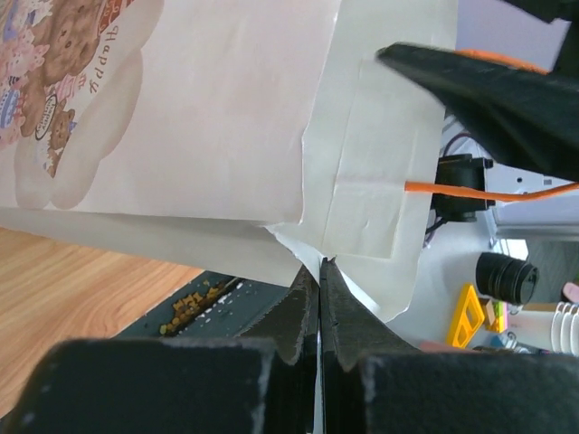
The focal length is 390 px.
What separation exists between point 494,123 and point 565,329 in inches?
31.82

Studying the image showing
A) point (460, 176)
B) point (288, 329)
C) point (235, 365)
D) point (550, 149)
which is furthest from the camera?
point (460, 176)

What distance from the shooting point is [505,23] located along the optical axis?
2.113 feet

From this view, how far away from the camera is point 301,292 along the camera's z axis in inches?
4.19

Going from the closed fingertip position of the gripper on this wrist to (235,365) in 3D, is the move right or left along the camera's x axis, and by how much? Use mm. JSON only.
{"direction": "left", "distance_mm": 17}

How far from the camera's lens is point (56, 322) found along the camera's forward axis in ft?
1.033

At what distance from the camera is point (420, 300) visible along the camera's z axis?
0.633 meters

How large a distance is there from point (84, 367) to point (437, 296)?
0.706 m

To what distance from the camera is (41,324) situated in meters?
0.309

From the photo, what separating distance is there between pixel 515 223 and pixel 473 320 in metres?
0.251

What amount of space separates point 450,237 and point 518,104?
640mm

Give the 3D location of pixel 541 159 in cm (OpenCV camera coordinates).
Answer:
(9.2, -2.1, 13.4)

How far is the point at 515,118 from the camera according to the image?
12.4 centimetres

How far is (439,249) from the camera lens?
0.676m

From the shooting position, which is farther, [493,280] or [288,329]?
[493,280]

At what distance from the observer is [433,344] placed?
24.92 inches

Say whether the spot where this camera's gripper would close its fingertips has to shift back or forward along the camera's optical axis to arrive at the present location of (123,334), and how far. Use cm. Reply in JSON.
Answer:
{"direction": "forward", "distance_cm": 20.9}

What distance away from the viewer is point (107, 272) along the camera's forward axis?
33.8cm

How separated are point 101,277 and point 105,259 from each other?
0.57 inches

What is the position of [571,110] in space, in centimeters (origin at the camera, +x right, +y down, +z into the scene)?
(8.3, -3.1, 10.8)

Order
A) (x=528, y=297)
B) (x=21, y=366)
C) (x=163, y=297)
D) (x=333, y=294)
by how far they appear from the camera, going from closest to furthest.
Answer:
(x=333, y=294), (x=21, y=366), (x=163, y=297), (x=528, y=297)

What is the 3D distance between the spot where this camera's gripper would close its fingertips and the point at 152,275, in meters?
0.253

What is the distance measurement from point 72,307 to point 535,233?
33.29 inches

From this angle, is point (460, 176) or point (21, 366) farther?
point (460, 176)

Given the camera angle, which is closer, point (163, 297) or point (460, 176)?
point (163, 297)

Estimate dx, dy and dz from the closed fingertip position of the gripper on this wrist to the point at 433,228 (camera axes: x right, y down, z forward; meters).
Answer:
(0.232, 0.000, 0.491)

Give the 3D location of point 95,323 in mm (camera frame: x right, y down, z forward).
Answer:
(-158, 87, 332)
